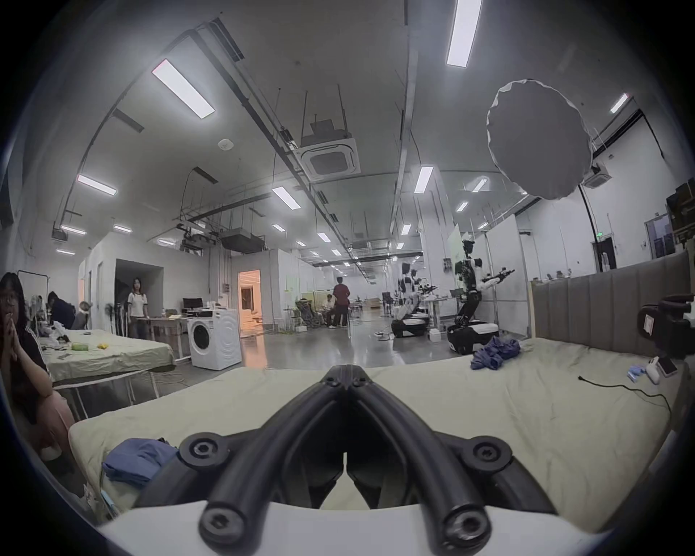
Which is at a greater distance from the camera, the point at (259, 135) or the point at (431, 404)?
A) the point at (259, 135) B) the point at (431, 404)
A
Is the point at (375, 114) in front of the point at (384, 146), as seen from the camera?
A) No B) Yes
B
Which is further into the scene, the point at (228, 318) or the point at (463, 396)?
A) the point at (228, 318) B) the point at (463, 396)
A
From the camera, how far is the point at (392, 152)?
A) 8.42 m B) 3.83 m C) 5.68 m D) 12.50 m
C
